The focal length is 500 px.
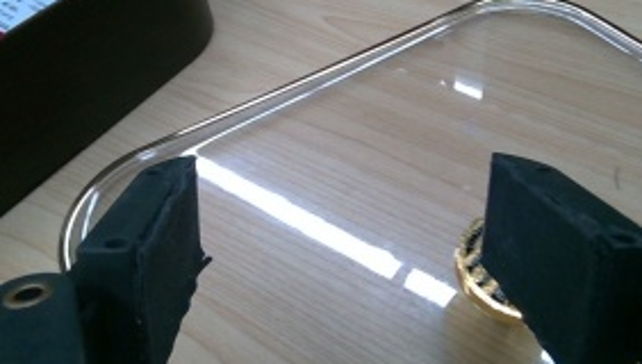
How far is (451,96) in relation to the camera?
21.8cm

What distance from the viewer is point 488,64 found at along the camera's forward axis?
22.7cm

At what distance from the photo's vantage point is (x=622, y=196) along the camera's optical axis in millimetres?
179

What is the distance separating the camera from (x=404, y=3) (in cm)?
26.4

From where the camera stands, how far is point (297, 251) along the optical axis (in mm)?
179

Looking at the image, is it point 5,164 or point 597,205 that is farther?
point 5,164

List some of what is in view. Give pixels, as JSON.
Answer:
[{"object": "glass lid", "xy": [524, 119]}]

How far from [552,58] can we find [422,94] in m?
0.06

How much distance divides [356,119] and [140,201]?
145mm

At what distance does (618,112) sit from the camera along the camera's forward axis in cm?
20.2

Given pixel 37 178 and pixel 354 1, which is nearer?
pixel 37 178

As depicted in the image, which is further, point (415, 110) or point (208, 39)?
point (208, 39)

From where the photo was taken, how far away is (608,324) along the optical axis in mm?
73

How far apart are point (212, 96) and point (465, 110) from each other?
0.380ft

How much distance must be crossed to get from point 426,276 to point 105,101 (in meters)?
0.16

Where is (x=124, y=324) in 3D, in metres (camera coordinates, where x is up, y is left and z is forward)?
(-0.020, 0.027, 0.068)

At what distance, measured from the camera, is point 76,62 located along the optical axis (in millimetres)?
197

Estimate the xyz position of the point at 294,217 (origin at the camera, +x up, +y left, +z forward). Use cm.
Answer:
(-1.3, 1.0, 18.8)
